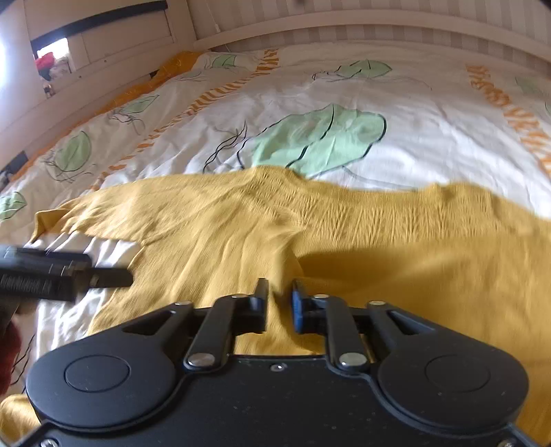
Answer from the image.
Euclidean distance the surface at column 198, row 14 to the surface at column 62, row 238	130 centimeters
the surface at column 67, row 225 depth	32 centimeters
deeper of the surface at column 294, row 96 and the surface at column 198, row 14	the surface at column 198, row 14
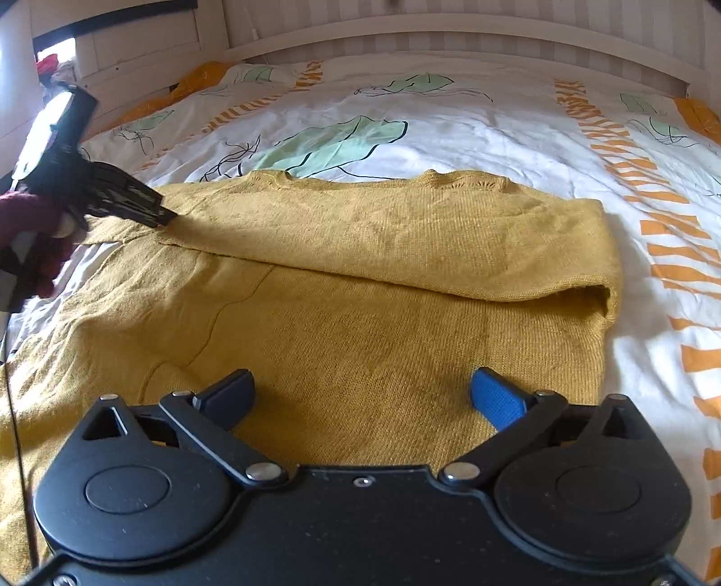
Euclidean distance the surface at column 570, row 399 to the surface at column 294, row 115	72 centimeters
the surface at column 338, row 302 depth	18 centimeters
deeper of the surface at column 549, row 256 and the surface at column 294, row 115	the surface at column 294, row 115
